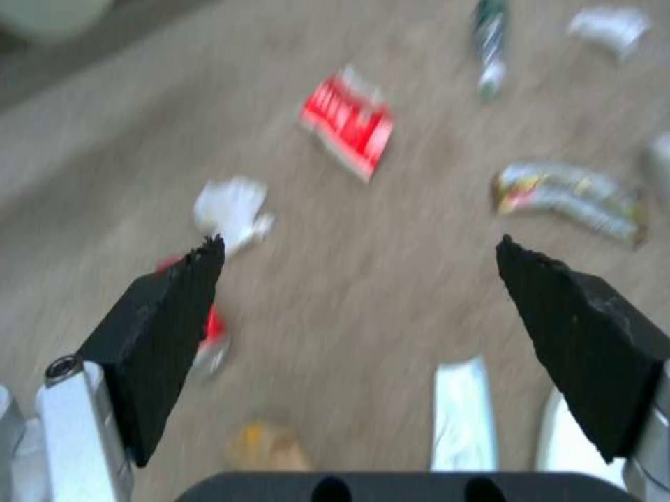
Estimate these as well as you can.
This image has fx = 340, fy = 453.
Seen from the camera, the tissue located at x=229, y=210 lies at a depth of 46.9 centimetres.
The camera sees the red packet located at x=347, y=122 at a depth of 51.0 centimetres.
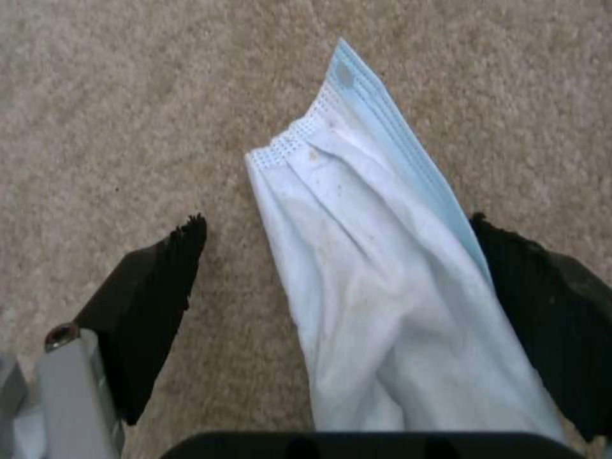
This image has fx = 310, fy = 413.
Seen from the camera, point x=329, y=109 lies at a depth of 13.6 centimetres.
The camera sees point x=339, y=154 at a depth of 12.6 centimetres.
